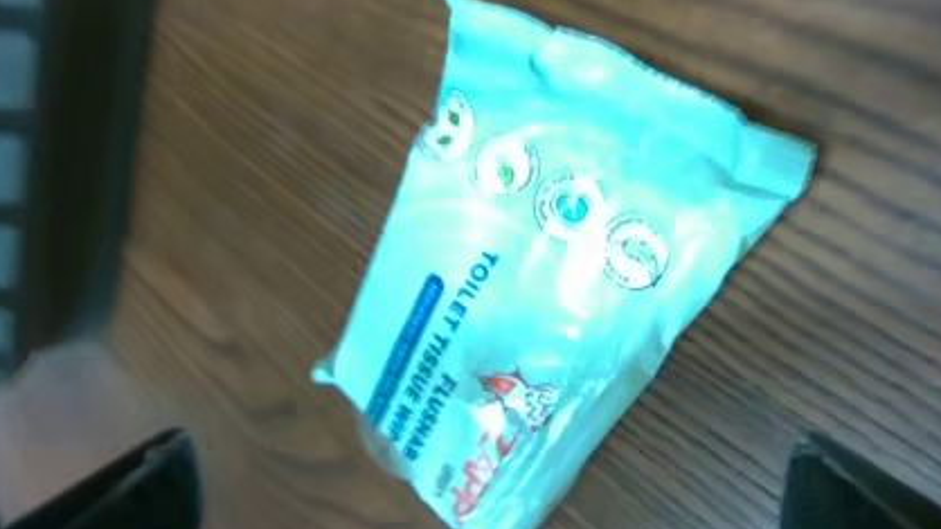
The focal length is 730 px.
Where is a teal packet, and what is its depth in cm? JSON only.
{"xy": [597, 183], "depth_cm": 14.3}
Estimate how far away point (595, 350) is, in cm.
14.7
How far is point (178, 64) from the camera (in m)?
0.28
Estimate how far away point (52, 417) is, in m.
0.39
